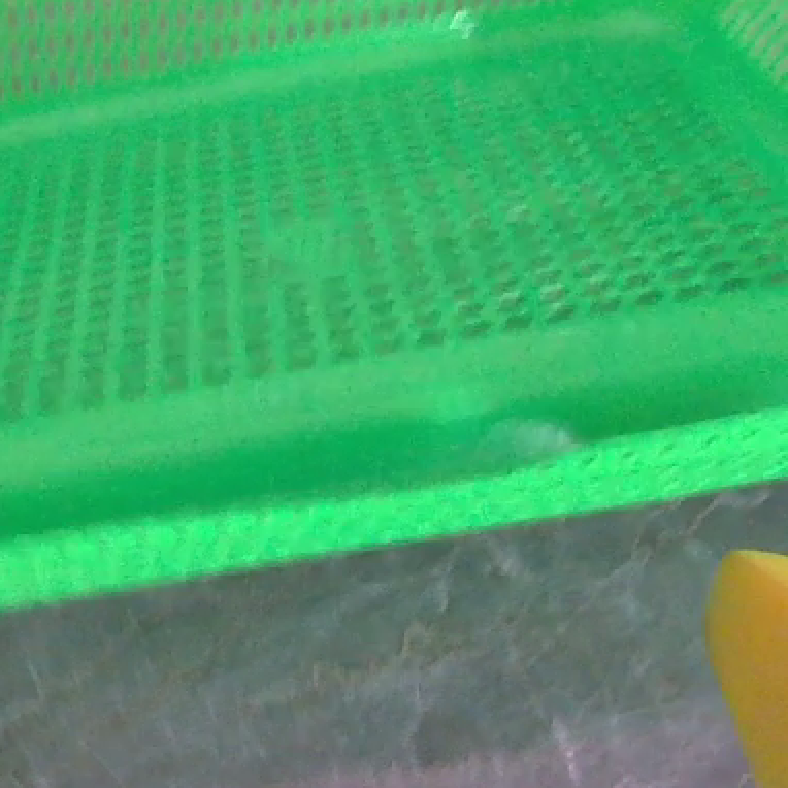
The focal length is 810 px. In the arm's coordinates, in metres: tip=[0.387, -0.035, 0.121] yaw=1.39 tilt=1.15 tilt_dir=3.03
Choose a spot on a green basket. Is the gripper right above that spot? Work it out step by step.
Green basket: pixel (172, 192)
Spot straight below the gripper: (379, 755)
Error right in the image ≈ -0.062 m
Error up in the image ≈ 0.175 m
Image right, in the arm's axes = (cos(yaw), sin(yaw)) = (cos(1.39), sin(1.39)) = (0.180, 0.984)
Image up, in the arm's axes = (-sin(yaw), cos(yaw)) = (-0.984, 0.180)
Move = error right * image right + error up * image up = -0.062 * (0.180, 0.984) + 0.175 * (-0.984, 0.180) = (-0.183, -0.030) m
New position = tip + move = (0.387, -0.035) + (-0.183, -0.030) = (0.204, -0.065) m
Distance to move = sqrt((-0.183)^2 + (-0.030)^2) = 0.185 m
Lined up (within 0.02 m)? 0.185 >= 0.02, so no
